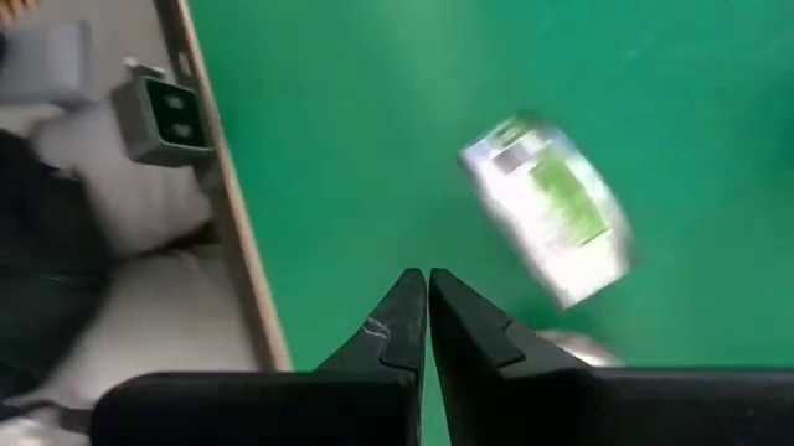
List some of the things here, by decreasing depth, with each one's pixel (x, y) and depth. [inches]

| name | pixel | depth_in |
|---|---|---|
| grey power outlet box | [161, 123] | 9.0 |
| white green carton | [562, 218] | 5.5 |

